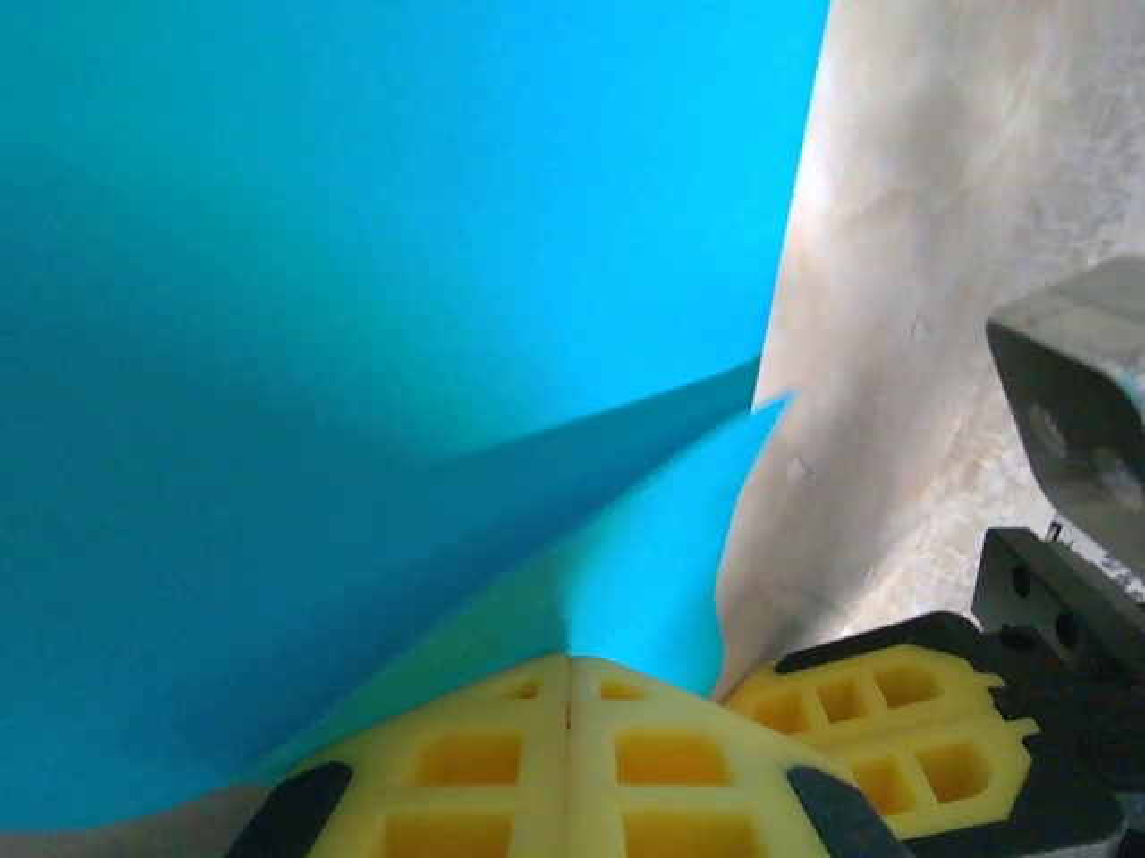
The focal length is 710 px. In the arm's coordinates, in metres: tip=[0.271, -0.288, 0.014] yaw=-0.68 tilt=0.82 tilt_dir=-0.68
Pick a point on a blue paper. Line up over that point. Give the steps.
Blue paper: at (383, 286)
Going straight down, the gripper lands at: (550, 680)
Error right in the image ≈ -0.020 m
Error up in the image ≈ 0.058 m
Image right, in the arm's axes = (cos(yaw), sin(yaw)) = (cos(-0.68), sin(-0.68)) = (0.778, -0.629)
Image up, in the arm's axes = (-sin(yaw), cos(yaw)) = (0.629, 0.778)
Move = error right * image right + error up * image up = -0.020 * (0.778, -0.629) + 0.058 * (0.629, 0.778) = (0.021, 0.058) m
New position = tip + move = (0.271, -0.288) + (0.021, 0.058) = (0.292, -0.230) m
Distance to move = sqrt(0.021^2 + 0.058^2) = 0.062 m
Lined up before the move (within 0.02 m)? 0.062 >= 0.02, so no
